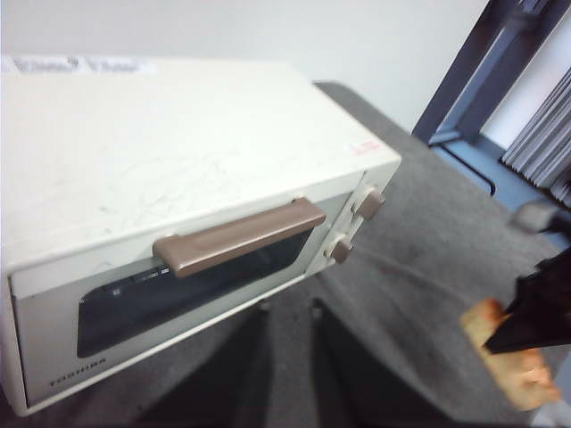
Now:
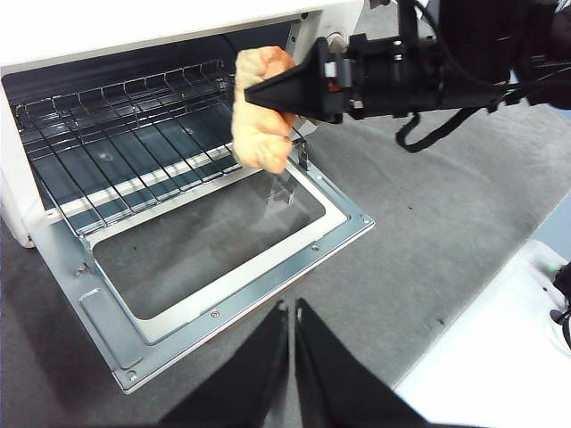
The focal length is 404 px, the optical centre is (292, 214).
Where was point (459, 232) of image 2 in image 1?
[480, 387]
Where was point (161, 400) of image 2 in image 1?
out of view
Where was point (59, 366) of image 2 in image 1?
out of view
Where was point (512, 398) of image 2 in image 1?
out of view
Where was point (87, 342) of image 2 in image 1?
out of view
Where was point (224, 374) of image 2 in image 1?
on the gripper
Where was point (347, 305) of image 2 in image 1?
out of view
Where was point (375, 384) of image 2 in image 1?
on the gripper
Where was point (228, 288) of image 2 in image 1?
out of view
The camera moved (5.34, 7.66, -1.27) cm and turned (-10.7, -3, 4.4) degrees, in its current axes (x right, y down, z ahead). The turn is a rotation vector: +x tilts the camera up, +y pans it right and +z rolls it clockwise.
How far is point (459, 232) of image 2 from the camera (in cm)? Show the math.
Same point in image 1: (480, 387)
Lens distortion: small
Without the rotation = (480, 387) rotated by (10.7, 3, -4.4) degrees = (504, 292)
Disparity in y = 292 − 232 = 60 px
Pixels from centre = 292 − 214 = 78 px
Depth = (focal length × move down − pixels from centre × move ahead) ÷ disparity = (404 × 7.66 − 78 × (-1.27)) ÷ 60 = (3094.64 − (-99.06)) ÷ 60 = 3193.7 ÷ 60 = 53.2 cm
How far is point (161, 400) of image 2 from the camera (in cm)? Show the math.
Same point in image 1: out of view, so can't triangulate
Depth by eye ≈ 32.3 cm
